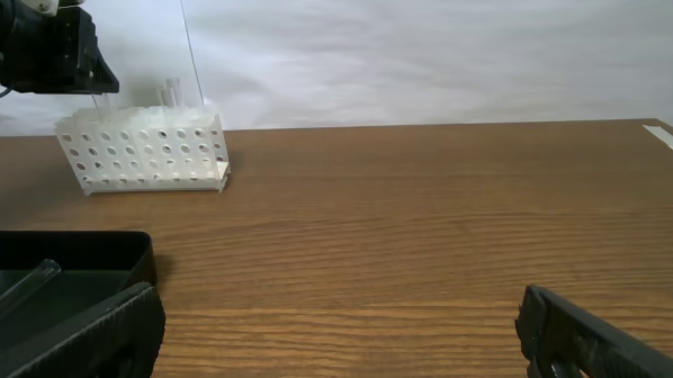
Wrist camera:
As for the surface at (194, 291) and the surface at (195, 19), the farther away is the surface at (195, 19).
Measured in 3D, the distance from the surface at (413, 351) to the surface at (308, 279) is 11.0 cm.
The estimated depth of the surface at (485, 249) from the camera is 35.9 cm.
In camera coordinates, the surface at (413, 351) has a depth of 26.6 cm.
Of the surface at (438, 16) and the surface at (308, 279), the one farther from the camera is the surface at (438, 16).
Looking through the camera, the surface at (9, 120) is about 61.6 cm away.
